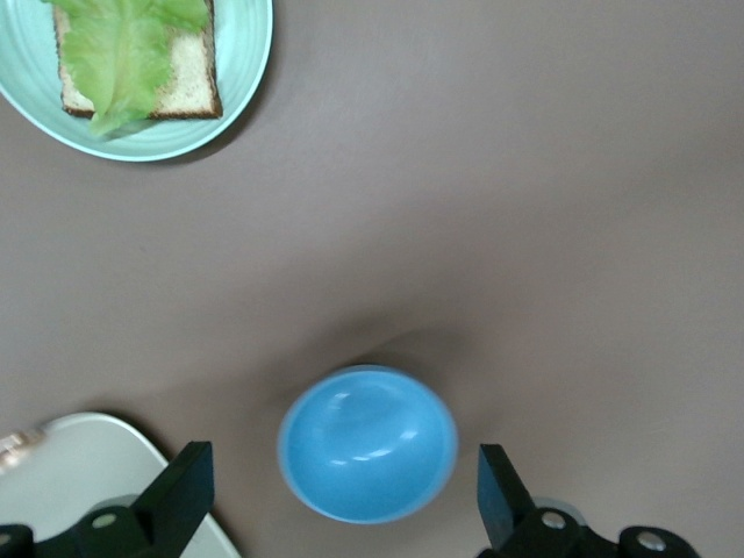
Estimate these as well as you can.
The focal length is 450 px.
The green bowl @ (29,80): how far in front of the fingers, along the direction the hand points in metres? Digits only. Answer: 0.162
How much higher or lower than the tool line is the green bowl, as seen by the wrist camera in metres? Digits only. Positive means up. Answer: +0.189
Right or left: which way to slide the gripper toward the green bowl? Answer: left
